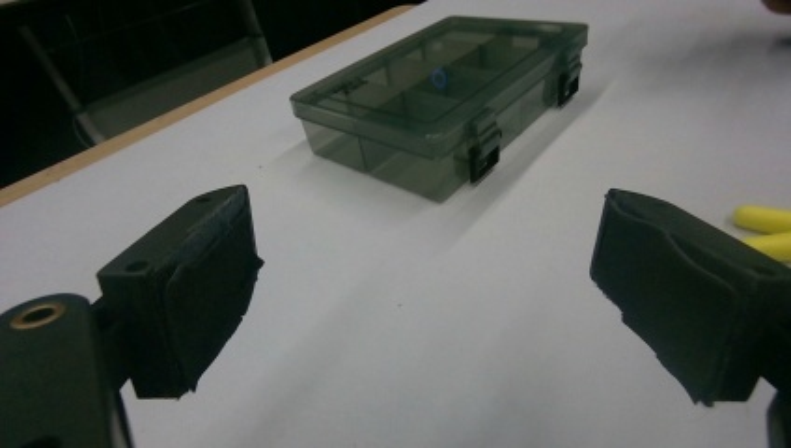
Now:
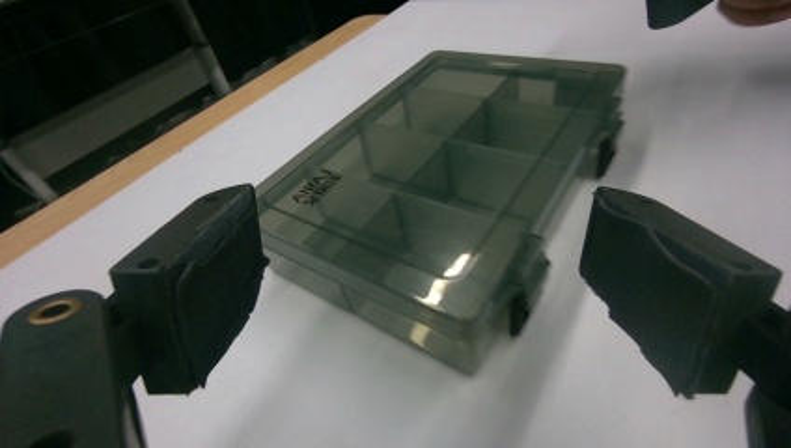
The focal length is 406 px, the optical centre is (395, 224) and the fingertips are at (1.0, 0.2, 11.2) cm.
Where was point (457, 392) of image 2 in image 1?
[429, 211]
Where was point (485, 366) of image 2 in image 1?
[451, 199]
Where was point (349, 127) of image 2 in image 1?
[378, 58]
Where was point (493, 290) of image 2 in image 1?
[453, 129]
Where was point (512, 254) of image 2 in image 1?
[470, 117]
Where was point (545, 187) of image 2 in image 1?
[502, 86]
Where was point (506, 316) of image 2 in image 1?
[467, 166]
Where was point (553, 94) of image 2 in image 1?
[536, 45]
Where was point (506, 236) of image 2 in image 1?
[467, 108]
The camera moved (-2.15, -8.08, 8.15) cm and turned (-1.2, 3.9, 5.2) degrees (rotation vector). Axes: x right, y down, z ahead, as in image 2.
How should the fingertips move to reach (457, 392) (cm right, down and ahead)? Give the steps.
Match in image 1: (429, 211)
Lens distortion: small
Without the rotation = (429, 211) rotated by (1.2, -3.9, -5.2) degrees = (400, 201)
Shift in y = 201 - 392 = -191 px
Pixels from centre = 201 - 224 = -23 px
Depth = (focal length * move down - pixels from centre * move ahead) / shift = (406 * (-8.08) - (-23) * 8.15) / (-191) = (-3280.48 - (-187.45)) / (-191) = -3093.03 / (-191) = 16.2 cm
Right of the camera = (x - centre x) * depth / focal length = (457 - 395) * 16.2 / 406 = 2.5 cm
Down from the camera = (y - centre y) * depth / focal length = (392 - 224) * 16.2 / 406 = 6.7 cm
Offset = (right, down, depth) - fingertips = (2.5, 6.7, 16.2) - (1.0, 0.2, 11.2) = (1.5, 6.5, 5.0) cm
Between the fingers? no
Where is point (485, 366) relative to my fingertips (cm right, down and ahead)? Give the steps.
Match in image 1: (451, 199)
Lens distortion: small
Without the rotation = (451, 199) rotated by (1.2, -3.9, -5.2) degrees = (420, 187)
Shift in y = 187 - 366 = -179 px
Pixels from centre = 187 - 224 = -37 px
Depth = (focal length * move down - pixels from centre * move ahead) / shift = (406 * (-8.08) - (-37) * 8.15) / (-179) = (-3280.48 - (-301.55)) / (-179) = -2978.93 / (-179) = 16.6 cm
Right of the camera = (x - centre x) * depth / focal length = (485 - 395) * 16.6 / 406 = 3.7 cm
Down from the camera = (y - centre y) * depth / focal length = (366 - 224) * 16.6 / 406 = 5.8 cm
Offset = (right, down, depth) - fingertips = (3.7, 5.8, 16.6) - (1.0, 0.2, 11.2) = (2.7, 5.6, 5.4) cm
Between the fingers? no
